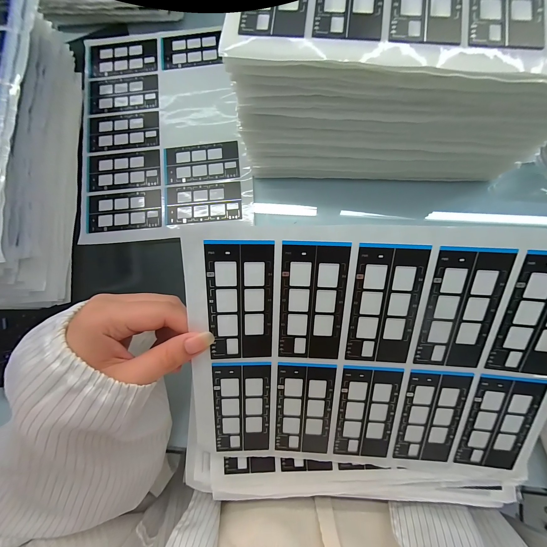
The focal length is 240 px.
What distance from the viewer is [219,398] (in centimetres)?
19.8

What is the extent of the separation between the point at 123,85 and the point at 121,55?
42 millimetres

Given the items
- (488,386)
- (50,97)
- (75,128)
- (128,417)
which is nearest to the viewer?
(128,417)

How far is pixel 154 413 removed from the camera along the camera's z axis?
19.6 cm

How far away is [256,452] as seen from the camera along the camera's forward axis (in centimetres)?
21.9

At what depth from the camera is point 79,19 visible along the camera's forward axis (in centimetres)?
30.8

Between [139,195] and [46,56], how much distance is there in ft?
0.54

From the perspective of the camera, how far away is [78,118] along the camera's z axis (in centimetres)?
29.6

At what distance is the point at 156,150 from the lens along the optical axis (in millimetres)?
294

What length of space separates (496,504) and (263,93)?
40.4 centimetres

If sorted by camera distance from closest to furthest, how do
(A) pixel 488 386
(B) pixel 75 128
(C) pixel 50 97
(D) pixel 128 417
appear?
(D) pixel 128 417 < (A) pixel 488 386 < (C) pixel 50 97 < (B) pixel 75 128

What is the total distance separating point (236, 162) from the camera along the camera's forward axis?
0.944ft

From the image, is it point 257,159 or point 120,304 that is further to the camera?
point 257,159

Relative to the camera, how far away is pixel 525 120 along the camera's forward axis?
0.623 feet

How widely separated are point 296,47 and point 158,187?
204 mm

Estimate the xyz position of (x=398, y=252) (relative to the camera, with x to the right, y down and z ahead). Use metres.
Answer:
(0.083, -0.014, 0.161)

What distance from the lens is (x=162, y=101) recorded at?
301 mm

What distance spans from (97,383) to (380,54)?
274 mm

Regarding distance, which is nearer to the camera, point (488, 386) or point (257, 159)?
point (488, 386)

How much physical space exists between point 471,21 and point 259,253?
0.682 ft

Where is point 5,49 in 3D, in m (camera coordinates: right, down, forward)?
(-0.235, -0.196, 0.212)

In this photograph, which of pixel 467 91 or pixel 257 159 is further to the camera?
pixel 257 159

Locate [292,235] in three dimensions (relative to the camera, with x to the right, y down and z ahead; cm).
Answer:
(1.3, -2.5, 16.4)
